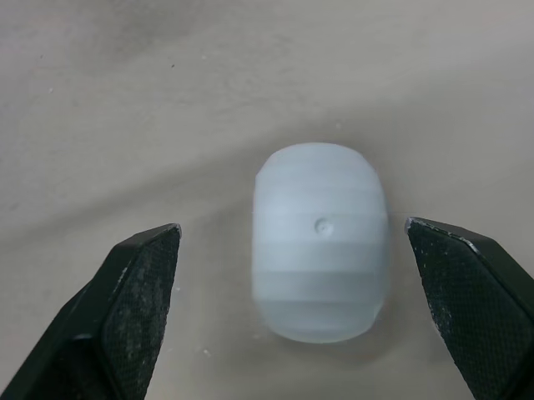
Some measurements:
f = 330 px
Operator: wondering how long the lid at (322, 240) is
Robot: It's about 6.0 centimetres long.
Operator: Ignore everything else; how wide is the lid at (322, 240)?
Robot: Just about 3.8 centimetres.
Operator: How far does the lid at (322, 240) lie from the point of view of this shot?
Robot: I'd say 8.6 centimetres.
